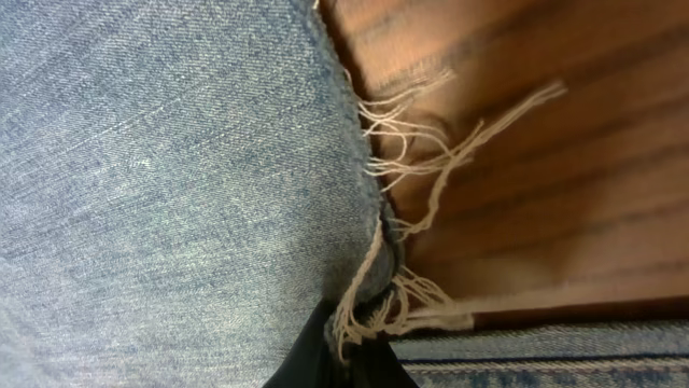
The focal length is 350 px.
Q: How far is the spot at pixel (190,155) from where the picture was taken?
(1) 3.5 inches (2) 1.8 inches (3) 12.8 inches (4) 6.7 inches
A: (1)
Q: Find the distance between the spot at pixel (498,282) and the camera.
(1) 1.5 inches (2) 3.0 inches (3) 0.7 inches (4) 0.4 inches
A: (2)
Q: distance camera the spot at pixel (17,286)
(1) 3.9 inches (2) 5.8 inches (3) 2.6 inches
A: (2)
